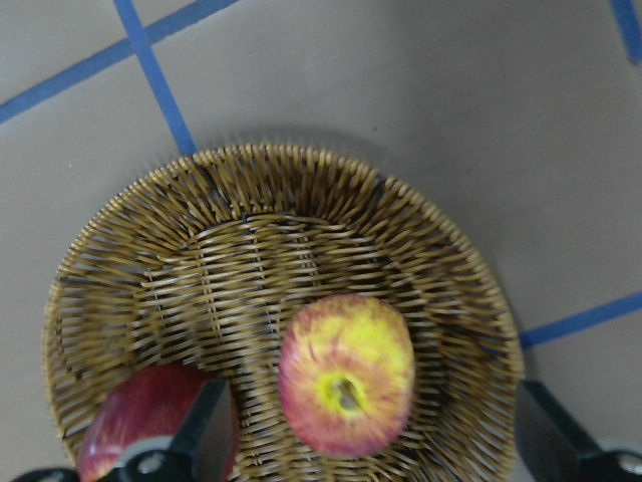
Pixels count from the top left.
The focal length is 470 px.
[request] Estimate depth: the yellow-streaked apple located at (346, 374). A rough figure will do.
[reply] 21 centimeters.
[request] the yellow-streaked apple located at (346, 374) how wide
A rough figure will do.
[reply] 6 centimeters.
[request] Please report the distance between the lens and the wicker basket located at (151, 251). A rough figure will do.
[reply] 27 centimeters.
